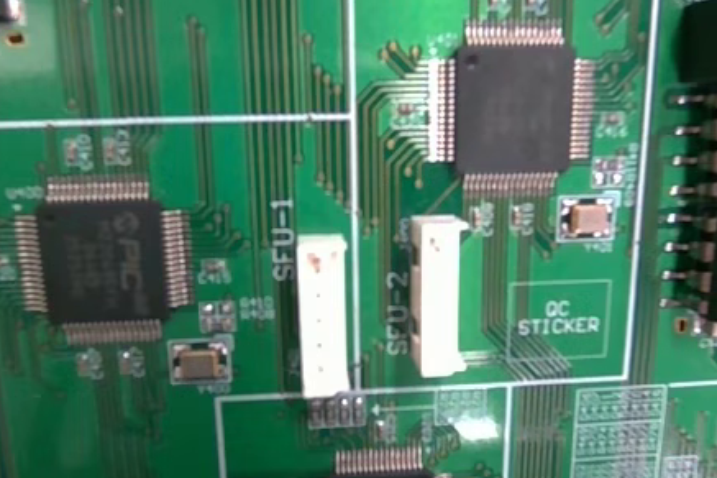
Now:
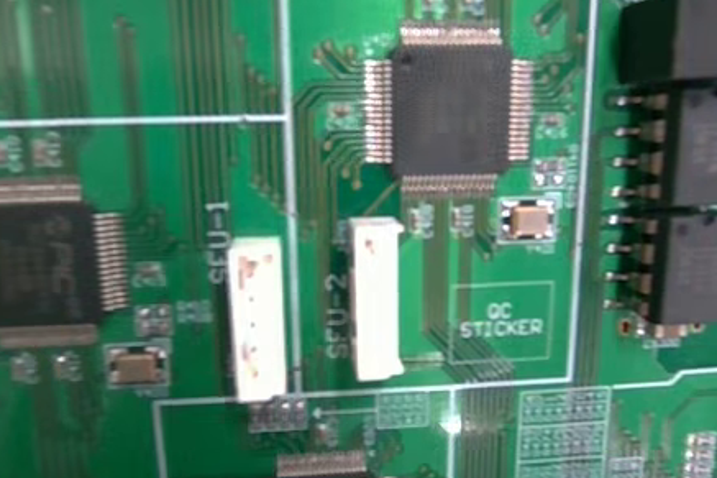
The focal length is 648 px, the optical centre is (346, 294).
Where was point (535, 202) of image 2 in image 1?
[594, 201]
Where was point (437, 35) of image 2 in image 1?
[500, 34]
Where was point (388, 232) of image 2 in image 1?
[451, 230]
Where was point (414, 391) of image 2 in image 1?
[472, 388]
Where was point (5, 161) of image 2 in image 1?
[76, 159]
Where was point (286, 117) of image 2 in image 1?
[350, 116]
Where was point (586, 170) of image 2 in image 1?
[645, 168]
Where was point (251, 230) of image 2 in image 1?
[315, 228]
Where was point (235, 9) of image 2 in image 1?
[303, 9]
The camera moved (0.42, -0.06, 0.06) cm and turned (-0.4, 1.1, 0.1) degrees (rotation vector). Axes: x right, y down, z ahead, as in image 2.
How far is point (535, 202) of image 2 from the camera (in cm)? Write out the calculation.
Same point in image 1: (594, 201)
Lens distortion: small
Corrected for the turn = (594, 201) rotated by (0.4, -1.1, -0.1) degrees = (580, 197)
Disparity in x = 580 - 535 = 45 px
Pixels from centre = 580 - 346 = 234 px
Depth = (focal length * move right - pixels from centre * move ahead) / disparity = (648 * 0.42 - 234 * 0.06) / 45 = (272.16 - 14.04) / 45 = 258.12 / 45 = 5.7 cm
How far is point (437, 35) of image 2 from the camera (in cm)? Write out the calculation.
Same point in image 1: (500, 34)
Lens distortion: small
Corrected for the turn = (500, 34) rotated by (0.4, -1.1, -0.1) degrees = (487, 30)
Disparity in x = 487 - 437 = 50 px
Pixels from centre = 487 - 346 = 141 px
Depth = (focal length * move right - pixels from centre * move ahead) / disparity = (648 * 0.42 - 141 * 0.06) / 50 = (272.16 - 8.46) / 50 = 263.7 / 50 = 5.3 cm
